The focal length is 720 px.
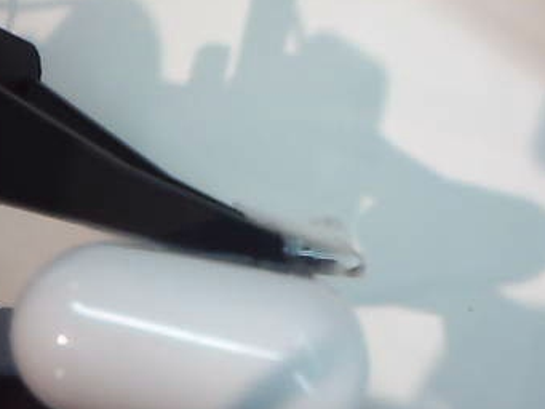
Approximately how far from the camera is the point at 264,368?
8.5 cm

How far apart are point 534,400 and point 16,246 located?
21.3 cm

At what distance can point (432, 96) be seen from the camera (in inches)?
8.47

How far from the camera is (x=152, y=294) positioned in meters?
0.086

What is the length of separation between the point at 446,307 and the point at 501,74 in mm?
68

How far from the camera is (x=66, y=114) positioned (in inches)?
5.78

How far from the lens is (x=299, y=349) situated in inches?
3.38

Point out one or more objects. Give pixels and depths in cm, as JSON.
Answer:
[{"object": "case", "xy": [189, 347], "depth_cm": 8.4}]

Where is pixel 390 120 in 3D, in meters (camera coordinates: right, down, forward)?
(0.036, -0.026, 0.222)

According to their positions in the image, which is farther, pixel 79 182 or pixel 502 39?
pixel 502 39

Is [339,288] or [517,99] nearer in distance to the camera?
[517,99]

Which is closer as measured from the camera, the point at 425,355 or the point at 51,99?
the point at 51,99

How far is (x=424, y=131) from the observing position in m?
0.215

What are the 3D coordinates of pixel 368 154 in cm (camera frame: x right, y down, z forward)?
(3.0, -1.6, 22.4)

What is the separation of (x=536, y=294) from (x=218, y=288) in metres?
0.129

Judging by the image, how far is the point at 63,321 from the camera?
85mm

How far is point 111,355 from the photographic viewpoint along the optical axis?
8.4 cm

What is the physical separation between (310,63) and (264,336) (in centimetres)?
16.8
